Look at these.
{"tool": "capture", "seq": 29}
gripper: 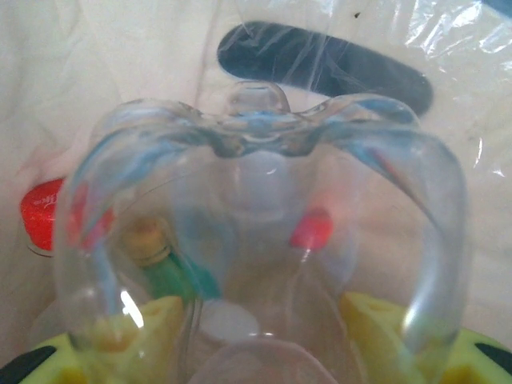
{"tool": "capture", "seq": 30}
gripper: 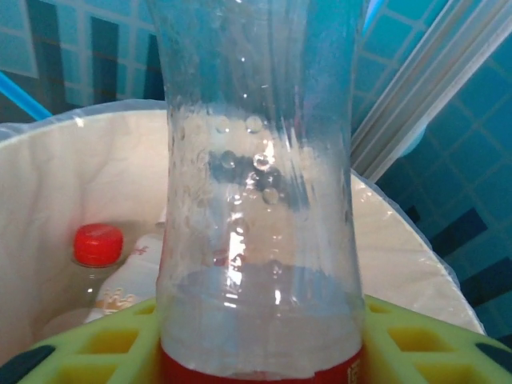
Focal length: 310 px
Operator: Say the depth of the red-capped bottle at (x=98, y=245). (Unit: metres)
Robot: About 0.200 m from the camera.
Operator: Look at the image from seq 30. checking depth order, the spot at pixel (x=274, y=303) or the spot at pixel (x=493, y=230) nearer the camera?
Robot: That would be the spot at pixel (x=274, y=303).
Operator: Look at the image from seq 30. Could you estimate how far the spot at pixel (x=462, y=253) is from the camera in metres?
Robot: It's 0.244 m away.
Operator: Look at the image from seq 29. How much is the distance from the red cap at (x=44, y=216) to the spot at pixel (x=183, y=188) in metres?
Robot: Somewhere around 0.054 m.
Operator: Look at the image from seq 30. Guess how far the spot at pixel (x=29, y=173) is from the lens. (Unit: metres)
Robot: Estimated at 0.150 m.
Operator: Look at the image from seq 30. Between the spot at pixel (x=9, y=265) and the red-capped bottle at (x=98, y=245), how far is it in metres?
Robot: Looks like 0.049 m.
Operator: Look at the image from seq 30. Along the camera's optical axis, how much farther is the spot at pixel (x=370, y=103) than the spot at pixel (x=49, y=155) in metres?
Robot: Something like 0.158 m.
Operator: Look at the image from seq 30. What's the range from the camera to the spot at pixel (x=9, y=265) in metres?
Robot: Roughly 0.159 m from the viewpoint.
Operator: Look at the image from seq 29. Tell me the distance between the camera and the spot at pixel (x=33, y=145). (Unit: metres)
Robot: Roughly 0.106 m from the viewpoint.
